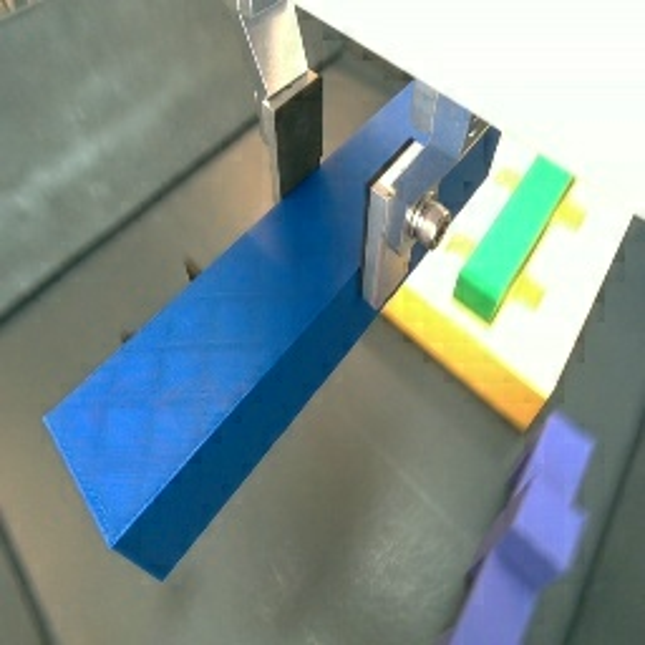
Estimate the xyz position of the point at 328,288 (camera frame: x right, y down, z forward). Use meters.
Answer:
(0.004, -0.008, 0.123)

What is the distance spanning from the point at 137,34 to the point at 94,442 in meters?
0.528

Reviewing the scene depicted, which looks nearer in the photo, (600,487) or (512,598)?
(512,598)

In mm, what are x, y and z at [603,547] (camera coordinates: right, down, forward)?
(226, 133, 305)

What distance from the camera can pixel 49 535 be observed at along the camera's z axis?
32.6 centimetres

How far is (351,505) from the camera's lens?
0.330 m

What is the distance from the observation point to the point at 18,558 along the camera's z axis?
31.9cm

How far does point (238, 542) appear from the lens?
12.57 inches

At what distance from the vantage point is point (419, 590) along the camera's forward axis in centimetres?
30.0

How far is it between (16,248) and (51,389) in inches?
5.60

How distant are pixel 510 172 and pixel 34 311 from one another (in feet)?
1.784

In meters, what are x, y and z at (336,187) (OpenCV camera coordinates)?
(0.008, -0.037, 0.144)

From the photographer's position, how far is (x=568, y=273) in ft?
1.194

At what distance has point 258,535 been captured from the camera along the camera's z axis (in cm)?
32.2

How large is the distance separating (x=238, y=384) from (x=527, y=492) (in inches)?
8.05

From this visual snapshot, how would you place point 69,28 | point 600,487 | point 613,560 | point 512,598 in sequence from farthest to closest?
1. point 69,28
2. point 600,487
3. point 613,560
4. point 512,598

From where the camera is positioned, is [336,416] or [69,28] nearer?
[336,416]

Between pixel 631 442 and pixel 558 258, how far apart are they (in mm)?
138

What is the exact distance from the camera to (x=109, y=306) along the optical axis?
435 millimetres

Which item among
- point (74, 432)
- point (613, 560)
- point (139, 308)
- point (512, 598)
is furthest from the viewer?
point (139, 308)

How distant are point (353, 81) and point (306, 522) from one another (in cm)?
51.5

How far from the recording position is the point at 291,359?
116 millimetres
